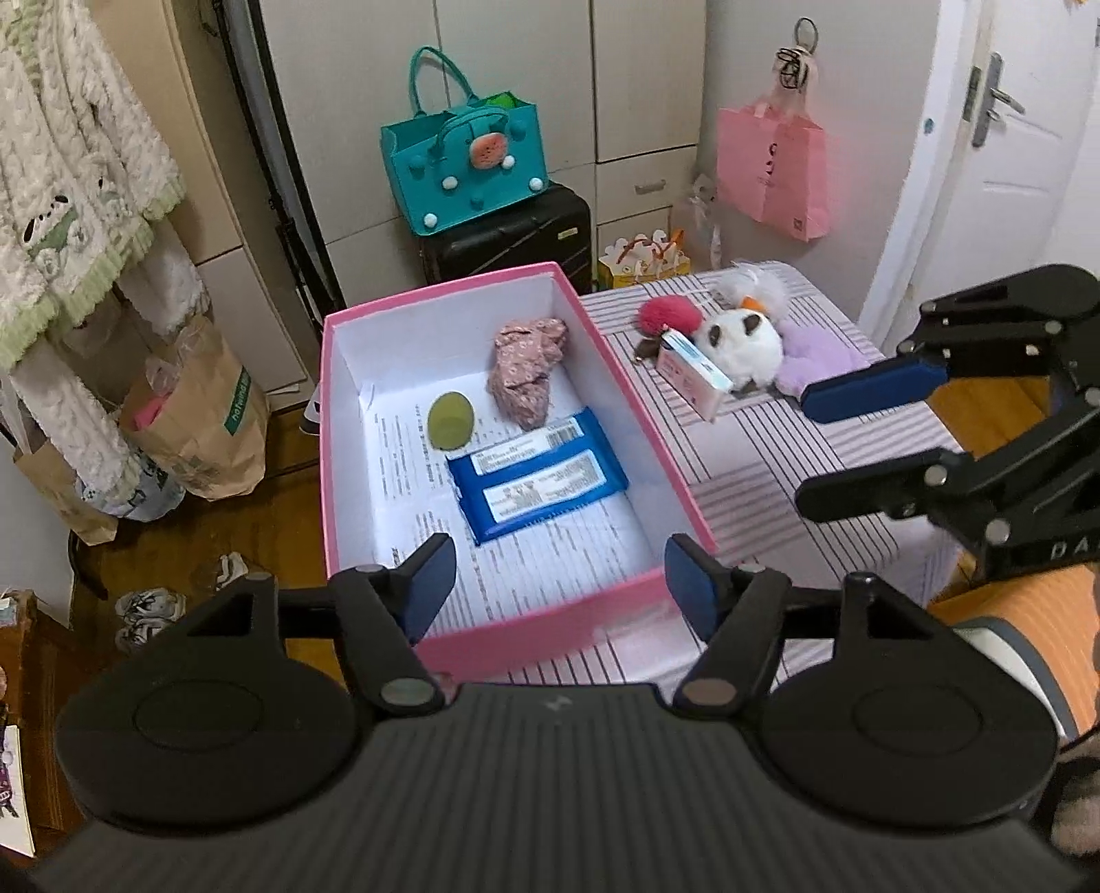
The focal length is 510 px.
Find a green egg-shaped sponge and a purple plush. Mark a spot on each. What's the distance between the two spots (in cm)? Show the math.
Green egg-shaped sponge: at (452, 413), depth ~ 41.7 cm
Purple plush: at (815, 354), depth ~ 44.9 cm
Offset across the image ~ 34.2 cm
Depth offset = 44.9 - 41.7 = 3.2 cm
Straight-line distance = sqrt(offset across the image**2 + depth offset**2) = sqrt(34.2**2 + 3.2**2) = 34.3 cm
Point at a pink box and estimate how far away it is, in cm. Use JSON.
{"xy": [544, 590], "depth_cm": 35.0}
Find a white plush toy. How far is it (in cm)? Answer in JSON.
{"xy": [739, 342], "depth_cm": 42.7}
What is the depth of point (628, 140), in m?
1.164
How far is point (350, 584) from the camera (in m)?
0.098
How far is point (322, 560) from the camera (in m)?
1.077
